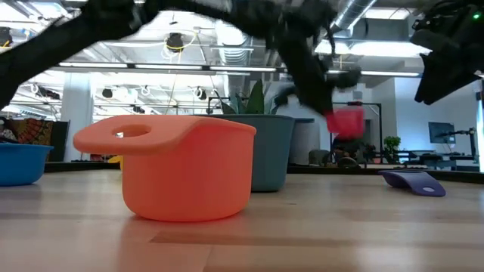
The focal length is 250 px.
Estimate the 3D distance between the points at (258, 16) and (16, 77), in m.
0.402
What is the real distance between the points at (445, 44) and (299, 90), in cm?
23.5
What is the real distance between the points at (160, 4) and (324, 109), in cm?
38.2
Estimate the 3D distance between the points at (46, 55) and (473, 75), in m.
0.672
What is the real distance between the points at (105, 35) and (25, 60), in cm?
12.2
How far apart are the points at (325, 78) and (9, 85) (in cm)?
54.1
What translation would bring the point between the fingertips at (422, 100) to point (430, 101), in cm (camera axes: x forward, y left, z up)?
0.3, -1.6, -0.1
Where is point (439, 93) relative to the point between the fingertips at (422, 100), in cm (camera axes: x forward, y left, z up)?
-0.7, -2.4, 1.2
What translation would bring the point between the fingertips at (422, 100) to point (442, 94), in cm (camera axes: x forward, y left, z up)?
-1.1, -2.6, 0.9
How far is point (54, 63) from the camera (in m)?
0.411
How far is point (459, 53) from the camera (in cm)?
33.3
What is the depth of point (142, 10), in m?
0.467
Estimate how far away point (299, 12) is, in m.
0.470
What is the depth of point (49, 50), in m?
0.383
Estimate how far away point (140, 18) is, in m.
0.449
